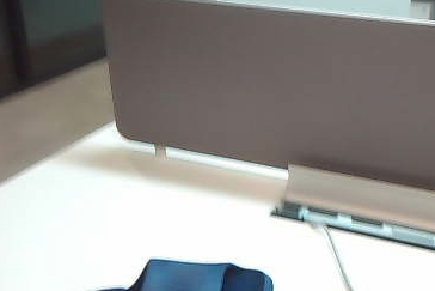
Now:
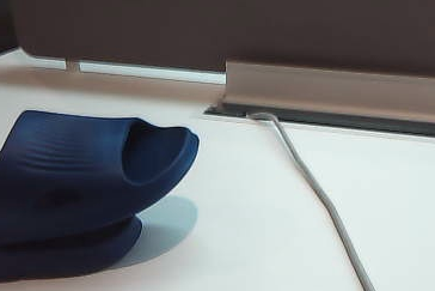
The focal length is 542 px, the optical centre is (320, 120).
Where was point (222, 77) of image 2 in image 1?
[284, 173]
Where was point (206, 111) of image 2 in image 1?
[271, 213]
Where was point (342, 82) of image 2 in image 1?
[387, 193]
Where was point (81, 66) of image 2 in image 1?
[167, 152]
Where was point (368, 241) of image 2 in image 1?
out of view
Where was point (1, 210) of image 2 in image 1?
out of view
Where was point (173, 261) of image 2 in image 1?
out of view
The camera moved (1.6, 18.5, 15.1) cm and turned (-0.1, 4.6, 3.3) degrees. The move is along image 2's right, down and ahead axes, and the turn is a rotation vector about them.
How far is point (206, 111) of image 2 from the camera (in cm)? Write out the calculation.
In image 1: (271, 213)
Lens distortion: small
With the camera's turn undone = (271, 213) rotated by (0.1, -4.6, -3.3) degrees = (232, 217)
Parallax in y = 217 − 111 = 106 px
Pixels from centre = 217 − 120 = 97 px
Depth = (focal length × move down − pixels from centre × move ahead) ÷ parallax = (542 × 18.5 − 97 × 15.1) ÷ 106 = (10027 − 1464.7) ÷ 106 = 8562.3 ÷ 106 = 80.8 cm
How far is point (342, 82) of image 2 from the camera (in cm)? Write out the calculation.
In image 1: (387, 193)
Lens distortion: small
With the camera's turn undone = (387, 193) rotated by (0.1, -4.6, -3.3) degrees = (347, 189)
Parallax in y = 189 − 82 = 107 px
Pixels from centre = 189 − 120 = 69 px
Depth = (focal length × move down − pixels from centre × move ahead) ÷ parallax = (542 × 18.5 − 69 × 15.1) ÷ 107 = (10027 − 1041.9) ÷ 107 = 8985.1 ÷ 107 = 84.0 cm
